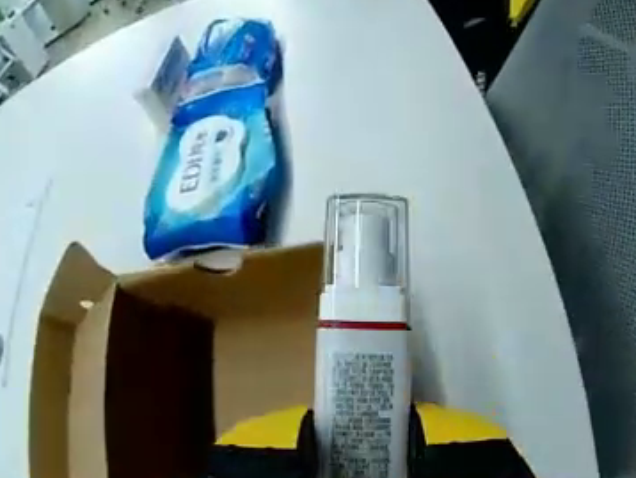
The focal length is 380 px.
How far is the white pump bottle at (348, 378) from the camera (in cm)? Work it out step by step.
Physical span ≈ 2.7 cm
Opposite edges: (315, 378), (411, 380)
Apparent span = √((411 - 315)² + (380 - 378)²) = 96 px
Distance from the camera = focal length · physical span / apparent span = 380 · 2.7 / 96 = 10.7 cm
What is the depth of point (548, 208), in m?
0.296
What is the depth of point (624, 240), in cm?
22.2
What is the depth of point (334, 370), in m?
0.101
